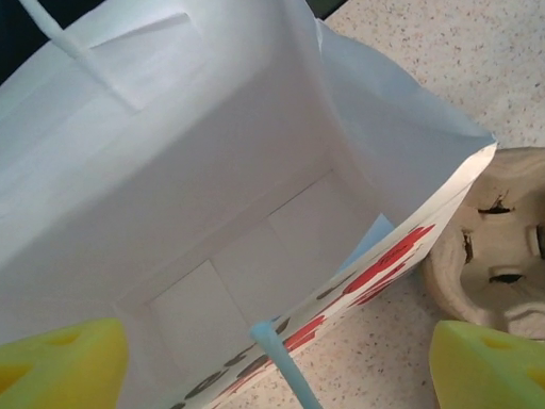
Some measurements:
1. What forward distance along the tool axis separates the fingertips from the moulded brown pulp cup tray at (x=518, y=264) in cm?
15 centimetres
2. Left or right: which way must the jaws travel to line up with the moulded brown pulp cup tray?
right
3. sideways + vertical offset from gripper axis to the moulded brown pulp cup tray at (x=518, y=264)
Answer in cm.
right: 16 centimetres, down: 9 centimetres
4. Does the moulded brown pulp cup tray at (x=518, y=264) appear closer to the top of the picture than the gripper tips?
yes
